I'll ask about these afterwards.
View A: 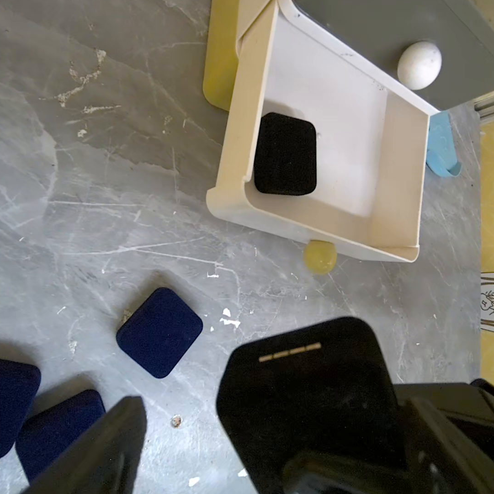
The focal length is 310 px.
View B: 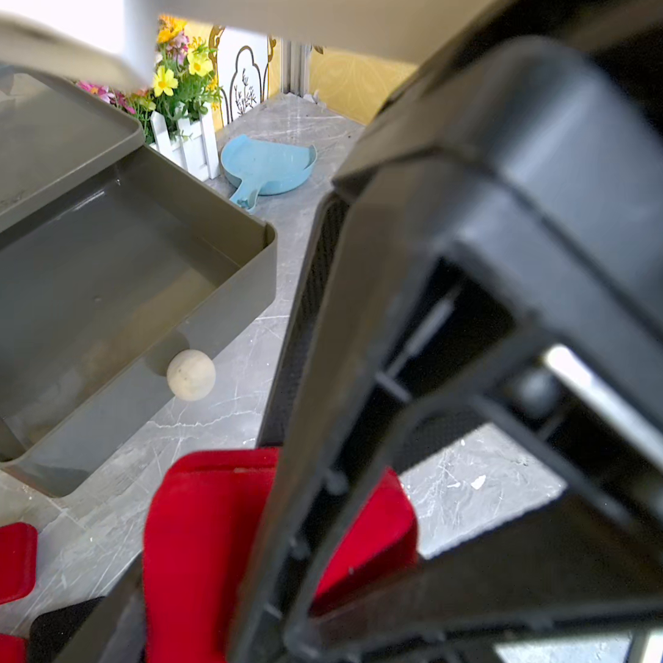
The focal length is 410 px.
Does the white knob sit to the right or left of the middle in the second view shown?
left

